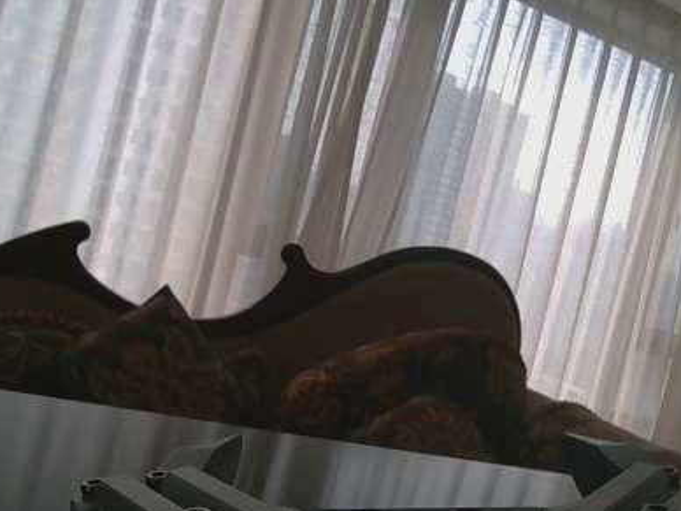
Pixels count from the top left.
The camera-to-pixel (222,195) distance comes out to 2.41 meters.
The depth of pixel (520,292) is 2.86 meters.
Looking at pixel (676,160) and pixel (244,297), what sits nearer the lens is pixel (244,297).
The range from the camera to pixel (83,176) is 2.26 meters.
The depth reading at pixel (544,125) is 2.85 meters.
